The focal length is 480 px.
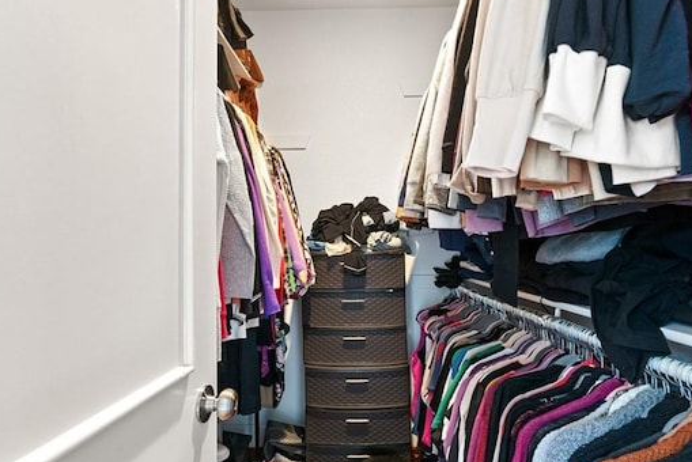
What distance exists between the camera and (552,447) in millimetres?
733

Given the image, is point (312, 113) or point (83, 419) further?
point (312, 113)

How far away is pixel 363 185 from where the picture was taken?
256cm

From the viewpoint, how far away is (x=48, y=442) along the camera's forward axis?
403mm

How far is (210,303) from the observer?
797mm

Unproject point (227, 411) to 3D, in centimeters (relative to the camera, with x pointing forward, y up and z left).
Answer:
(74, -28, 18)

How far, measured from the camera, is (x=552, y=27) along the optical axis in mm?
654

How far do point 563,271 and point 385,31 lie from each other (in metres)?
1.90

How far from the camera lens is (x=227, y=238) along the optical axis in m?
1.10

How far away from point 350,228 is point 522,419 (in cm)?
149

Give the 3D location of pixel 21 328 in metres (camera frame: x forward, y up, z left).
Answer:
(0.38, -0.08, 0.25)

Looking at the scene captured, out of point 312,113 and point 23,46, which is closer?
point 23,46

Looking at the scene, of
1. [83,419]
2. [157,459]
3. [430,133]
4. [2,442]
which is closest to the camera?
[2,442]

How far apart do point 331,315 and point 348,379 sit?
0.97 feet

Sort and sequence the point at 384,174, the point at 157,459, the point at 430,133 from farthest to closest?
the point at 384,174
the point at 430,133
the point at 157,459

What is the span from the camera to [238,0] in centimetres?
245

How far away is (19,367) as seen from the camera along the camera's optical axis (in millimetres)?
377

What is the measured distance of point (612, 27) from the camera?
61cm

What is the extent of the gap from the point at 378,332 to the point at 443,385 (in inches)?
28.2

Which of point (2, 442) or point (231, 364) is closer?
point (2, 442)

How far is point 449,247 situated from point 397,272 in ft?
2.11

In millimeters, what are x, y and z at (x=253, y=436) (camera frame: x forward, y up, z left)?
(2397, -1033, 463)

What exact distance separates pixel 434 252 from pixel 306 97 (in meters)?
1.06
